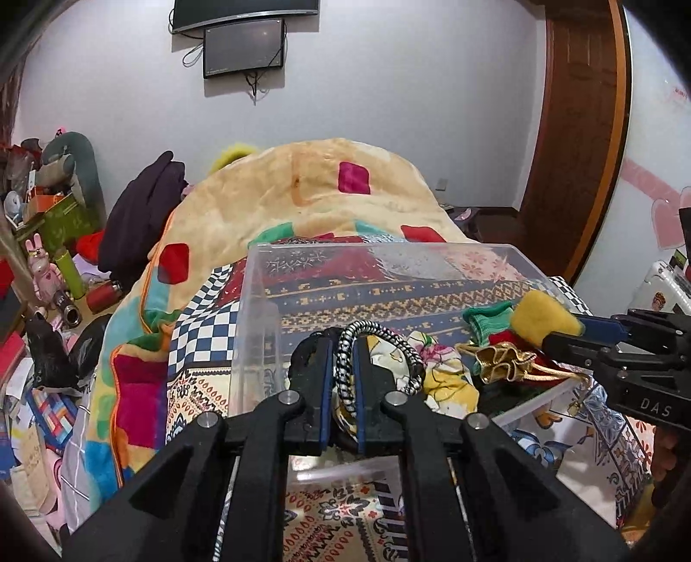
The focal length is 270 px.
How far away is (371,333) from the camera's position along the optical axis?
153mm

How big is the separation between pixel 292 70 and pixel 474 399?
1.469 meters

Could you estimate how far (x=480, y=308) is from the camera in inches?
9.01

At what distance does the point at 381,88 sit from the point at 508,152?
1163 millimetres

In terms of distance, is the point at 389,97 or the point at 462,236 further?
the point at 389,97

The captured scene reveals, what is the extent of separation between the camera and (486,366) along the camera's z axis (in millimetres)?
137

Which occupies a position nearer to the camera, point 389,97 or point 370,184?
point 370,184

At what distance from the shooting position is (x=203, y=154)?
3.796 feet

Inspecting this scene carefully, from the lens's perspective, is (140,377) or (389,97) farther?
(389,97)

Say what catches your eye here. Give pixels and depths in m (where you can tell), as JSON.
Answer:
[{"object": "black-and-white braided hair tie", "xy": [380, 342]}, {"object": "wooden door", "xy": [575, 130]}, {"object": "clear plastic bin", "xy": [259, 311]}, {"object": "gold pouch", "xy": [501, 361], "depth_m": 0.130}]

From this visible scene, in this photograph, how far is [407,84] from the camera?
1.193 metres

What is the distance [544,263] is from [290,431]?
2053 millimetres

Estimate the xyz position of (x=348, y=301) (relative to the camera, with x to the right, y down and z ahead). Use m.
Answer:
(0.002, 0.021, 0.257)

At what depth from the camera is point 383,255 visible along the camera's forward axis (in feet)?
0.722

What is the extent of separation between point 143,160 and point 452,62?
189.5 centimetres

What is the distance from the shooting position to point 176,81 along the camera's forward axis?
2.779 feet

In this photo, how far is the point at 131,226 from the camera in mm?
504

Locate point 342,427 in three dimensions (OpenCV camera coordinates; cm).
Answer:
(-0.2, 7.1, 11.3)
